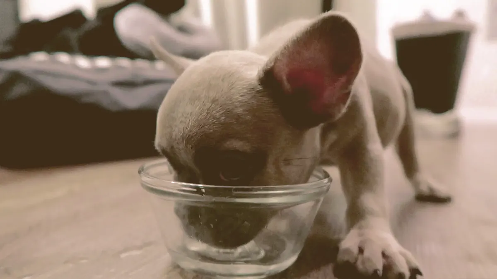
**Question:** Could you estimate how far the black trash can at (433, 60) is from the camera in m?
**Answer:** 1.841

**Question:** How far is the spot at (225, 69) from me, looking through this camera in m?
**Answer:** 0.664

**Question:** What distance is there between the spot at (365, 219) and the black trash can at (433, 60) in m?
**Answer:** 1.223

**Question:** Camera-to-spot at (218, 139) range in m?
**Answer:** 0.623

**Question:** I want to know how far the spot at (262, 105) is from the camera. (in m)
**Answer:** 0.648

**Question:** What distance separates the spot at (365, 219) from the camera in m?
**Answer:** 0.721

**Question:** Find the distance between the spot at (262, 105) and the spot at (218, 139). (in m)
**Answer:** 0.059

